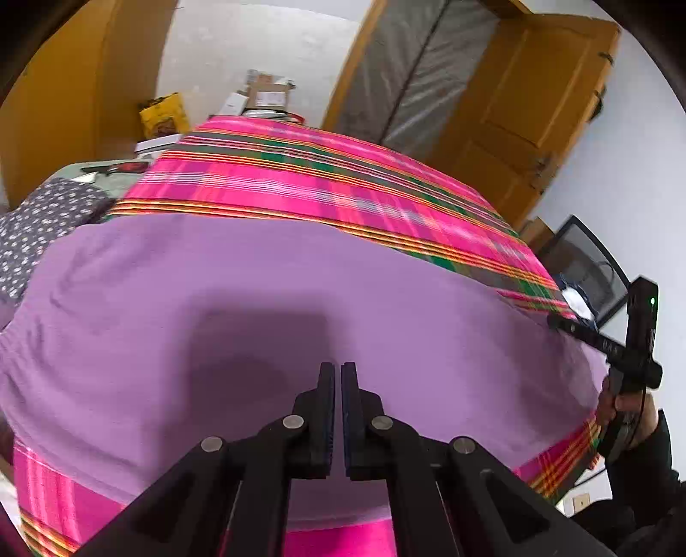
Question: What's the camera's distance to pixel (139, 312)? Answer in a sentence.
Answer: Pixel (139, 312) has a depth from the camera of 11.4 centimetres.

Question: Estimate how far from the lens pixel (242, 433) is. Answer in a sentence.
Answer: Seen from the camera, pixel (242, 433) lies at a depth of 10.3 centimetres.

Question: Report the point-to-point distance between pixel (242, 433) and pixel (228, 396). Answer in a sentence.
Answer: The distance separating pixel (242, 433) and pixel (228, 396) is roughly 1.9 centimetres.

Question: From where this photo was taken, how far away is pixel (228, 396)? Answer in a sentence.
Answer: The distance from the camera to pixel (228, 396) comes out to 11.2 centimetres.

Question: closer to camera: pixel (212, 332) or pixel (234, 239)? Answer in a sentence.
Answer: Of pixel (212, 332) and pixel (234, 239), the lower depth value goes to pixel (212, 332).

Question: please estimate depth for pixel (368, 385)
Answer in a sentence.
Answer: The z-distance from the camera to pixel (368, 385) is 14.3 centimetres.

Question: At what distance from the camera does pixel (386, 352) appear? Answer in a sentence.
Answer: Relative to the camera, pixel (386, 352) sits at a depth of 16.1 centimetres.

